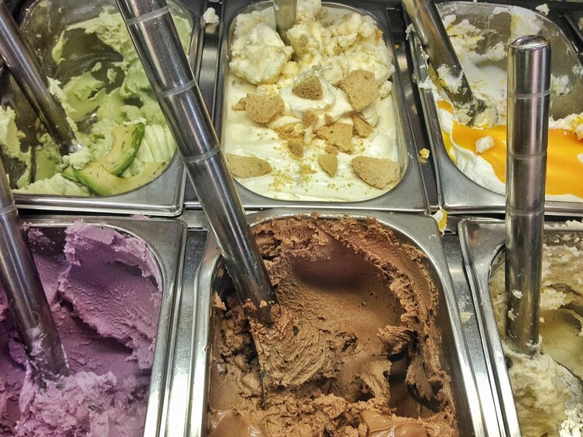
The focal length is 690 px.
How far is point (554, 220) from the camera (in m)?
0.50
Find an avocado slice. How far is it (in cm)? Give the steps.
Position in the image: (114, 182)
Opposite edges: (79, 180), (163, 169)
Span in pixels = √((163 - 79)² + (180 - 169)²) = 85 px
True span ≈ 6.5 cm
Depth = focal length · true span / span in pixels = 690 · 6.5 / 85 = 52.8 cm
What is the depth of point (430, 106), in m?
0.56
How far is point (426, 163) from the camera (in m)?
0.53
